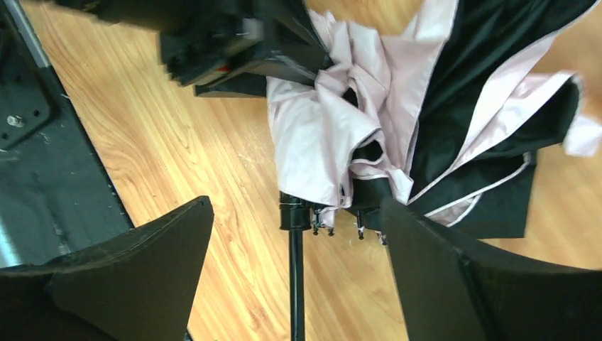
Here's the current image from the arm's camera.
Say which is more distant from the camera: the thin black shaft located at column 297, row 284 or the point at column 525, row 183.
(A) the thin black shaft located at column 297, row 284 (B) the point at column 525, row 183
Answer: B
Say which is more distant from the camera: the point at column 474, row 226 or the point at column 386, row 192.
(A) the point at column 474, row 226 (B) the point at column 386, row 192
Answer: A
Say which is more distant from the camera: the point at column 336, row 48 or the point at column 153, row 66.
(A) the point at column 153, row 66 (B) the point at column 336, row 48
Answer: A
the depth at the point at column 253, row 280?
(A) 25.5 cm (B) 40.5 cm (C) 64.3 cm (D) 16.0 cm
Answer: A
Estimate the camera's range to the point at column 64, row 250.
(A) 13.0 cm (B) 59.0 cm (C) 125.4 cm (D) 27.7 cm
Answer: D
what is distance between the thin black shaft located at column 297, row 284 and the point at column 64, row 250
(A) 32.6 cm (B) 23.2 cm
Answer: B
